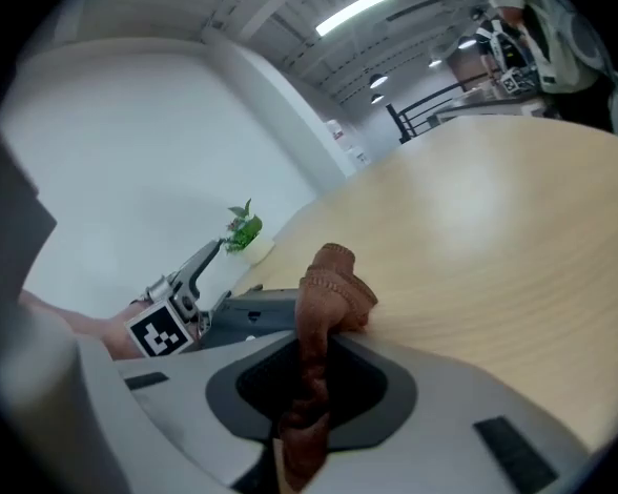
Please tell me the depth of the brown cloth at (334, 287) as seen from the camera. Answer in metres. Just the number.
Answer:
0.099
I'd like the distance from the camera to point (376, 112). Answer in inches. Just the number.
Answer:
153.9
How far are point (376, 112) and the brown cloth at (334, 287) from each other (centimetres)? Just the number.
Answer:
611.5
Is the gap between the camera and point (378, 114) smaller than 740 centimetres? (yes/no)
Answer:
yes
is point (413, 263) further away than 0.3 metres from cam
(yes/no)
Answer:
no
